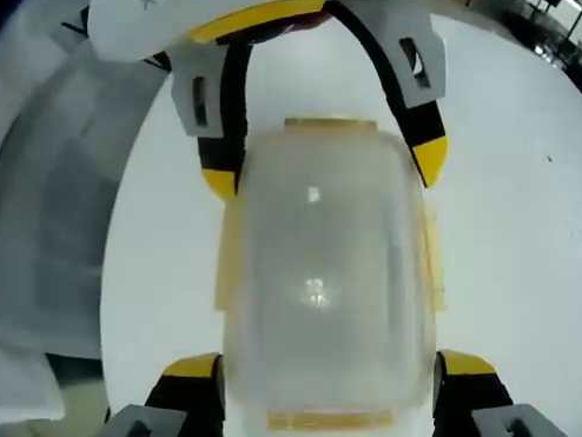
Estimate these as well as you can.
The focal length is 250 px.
- In this picture, how far from the camera is the spot at pixel (485,295)? Tell me briefly.
- Roughly 16.2 cm from the viewpoint.
- What is the true 3D distance from the spot at pixel (210,277) to the spot at pixel (299,255)? Answer in a sentence.
- It's about 9.9 cm.
- Checking: how far is the spot at pixel (370,364) from my camera right now? Tell me briefly.
- 11.2 cm from the camera.
- what is distance of the spot at pixel (187,384) to the camera
Answer in a sentence.
- I'd estimate 7.0 cm.
